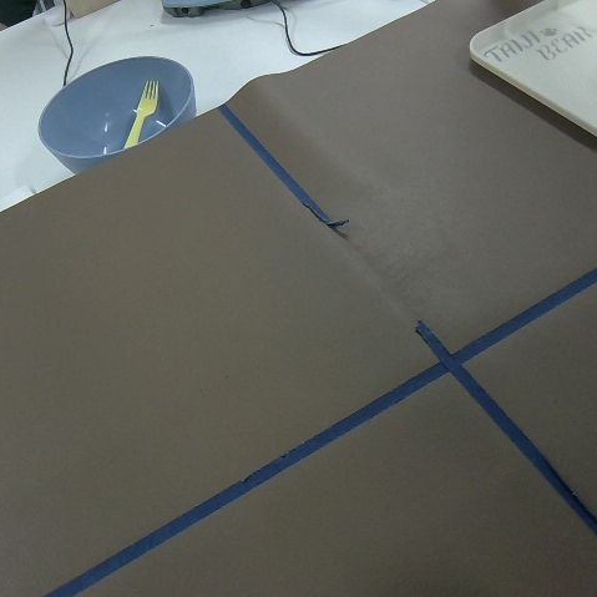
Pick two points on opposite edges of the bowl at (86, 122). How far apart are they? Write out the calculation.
True size ≈ 19.6 cm
Edges: (42, 143), (189, 71)
Apparent size = √((189 − 42)² + (143 − 71)²) = 164 px
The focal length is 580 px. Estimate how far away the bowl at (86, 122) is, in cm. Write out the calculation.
Depth = focal length × true size / apparent size = 580 × 19.6 / 164 = 69.3 cm
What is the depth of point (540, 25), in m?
0.613
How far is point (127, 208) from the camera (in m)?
0.572
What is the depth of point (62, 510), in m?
0.402
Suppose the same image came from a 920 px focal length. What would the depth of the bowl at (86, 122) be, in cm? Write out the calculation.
Depth = focal length × true size / apparent size = 920 × 19.6 / 164 = 110.0 cm
